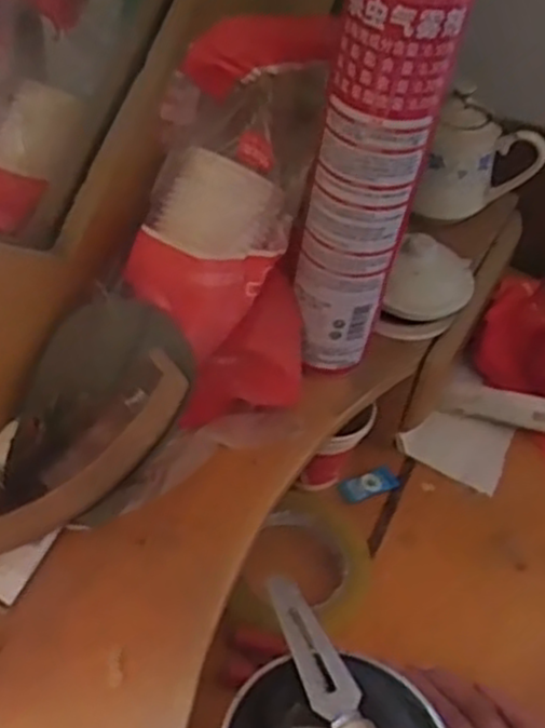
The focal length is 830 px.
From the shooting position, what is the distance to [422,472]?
68.6 cm

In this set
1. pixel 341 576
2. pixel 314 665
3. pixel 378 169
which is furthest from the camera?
pixel 341 576

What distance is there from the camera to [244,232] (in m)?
0.496

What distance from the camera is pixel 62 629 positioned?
446 millimetres

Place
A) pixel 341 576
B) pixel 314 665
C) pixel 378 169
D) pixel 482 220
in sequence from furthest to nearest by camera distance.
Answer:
pixel 482 220, pixel 341 576, pixel 378 169, pixel 314 665

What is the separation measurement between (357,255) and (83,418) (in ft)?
0.630

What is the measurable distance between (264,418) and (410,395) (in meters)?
0.156

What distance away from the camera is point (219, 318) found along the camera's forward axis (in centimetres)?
50.4

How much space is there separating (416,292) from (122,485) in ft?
0.882

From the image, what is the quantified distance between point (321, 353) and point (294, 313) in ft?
0.115

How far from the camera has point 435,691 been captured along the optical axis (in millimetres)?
544

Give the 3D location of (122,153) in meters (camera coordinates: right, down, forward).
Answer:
(-0.091, -0.127, 0.496)

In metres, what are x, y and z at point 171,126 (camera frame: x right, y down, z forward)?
(-0.063, -0.147, 0.508)

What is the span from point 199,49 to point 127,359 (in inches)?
7.20

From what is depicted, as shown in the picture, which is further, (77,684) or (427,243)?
(427,243)

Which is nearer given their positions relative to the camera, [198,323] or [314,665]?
[314,665]

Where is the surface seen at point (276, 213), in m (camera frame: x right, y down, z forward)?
(0.003, -0.094, 0.515)

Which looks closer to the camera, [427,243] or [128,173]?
[128,173]

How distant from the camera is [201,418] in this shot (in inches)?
21.70

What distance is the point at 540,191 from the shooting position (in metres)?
1.004

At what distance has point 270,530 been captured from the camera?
0.637 m

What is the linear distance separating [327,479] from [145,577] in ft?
0.742

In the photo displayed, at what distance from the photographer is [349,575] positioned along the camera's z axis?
1.979 feet
